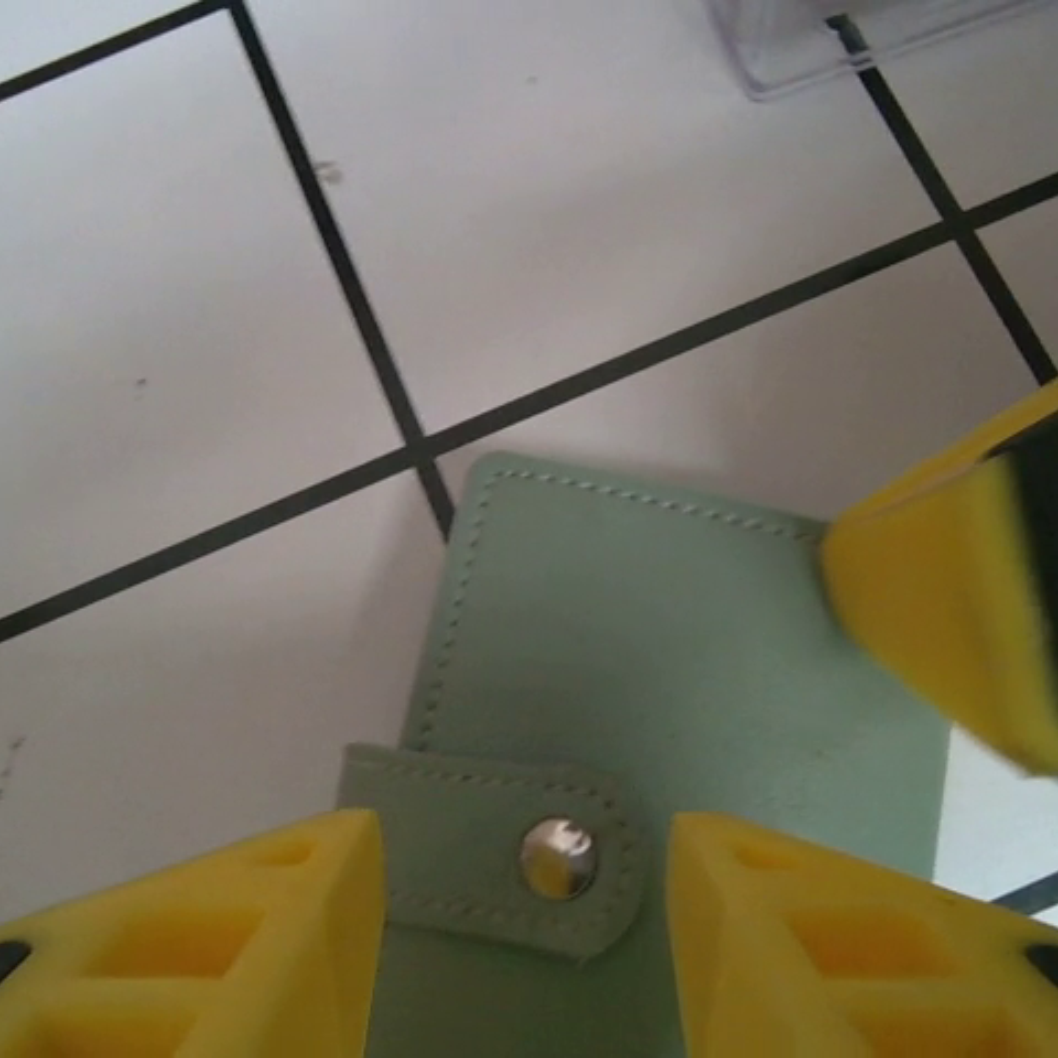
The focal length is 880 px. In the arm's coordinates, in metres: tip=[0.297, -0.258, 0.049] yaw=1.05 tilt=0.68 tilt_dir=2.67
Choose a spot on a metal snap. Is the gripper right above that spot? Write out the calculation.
Metal snap: at (560, 856)
Where the gripper would land: (530, 828)
Offset right in the picture ≈ 0.003 m
Offset up in the picture ≈ -0.004 m
Picture right, in the arm's axes = (cos(yaw), sin(yaw)) = (cos(1.05), sin(1.05)) = (0.498, 0.867)
Picture up, in the arm's axes = (-sin(yaw), cos(yaw)) = (-0.867, 0.498)
Move = offset right · picture right + offset up · picture up = 0.003 · (0.498, 0.867) + (-0.004) · (-0.867, 0.498) = (0.005, 0.001) m
Target = tip + move = (0.297, -0.258) + (0.005, 0.001) = (0.302, -0.257) m
Distance to move = √(0.005² + 0.001²) = 0.005 m
Lined up (within 0.02 m)? 0.005 < 0.02, so yes
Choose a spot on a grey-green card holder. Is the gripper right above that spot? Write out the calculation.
Grey-green card holder: at (693, 640)
Where the gripper would land: (530, 828)
Offset right in the picture ≈ 0.023 m
Offset up in the picture ≈ 0.026 m
Picture right, in the arm's axes = (cos(yaw), sin(yaw)) = (cos(1.05), sin(1.05)) = (0.498, 0.867)
Picture up, in the arm's axes = (-sin(yaw), cos(yaw)) = (-0.867, 0.498)
Move = offset right · picture right + offset up · picture up = 0.023 · (0.498, 0.867) + 0.026 · (-0.867, 0.498) = (-0.011, 0.033) m
Target = tip + move = (0.297, -0.258) + (-0.011, 0.033) = (0.286, -0.225) m
Distance to move = √((-0.011)² + 0.033²) = 0.035 m
Lined up (within 0.02 m)? 0.035 ≥ 0.02, so no
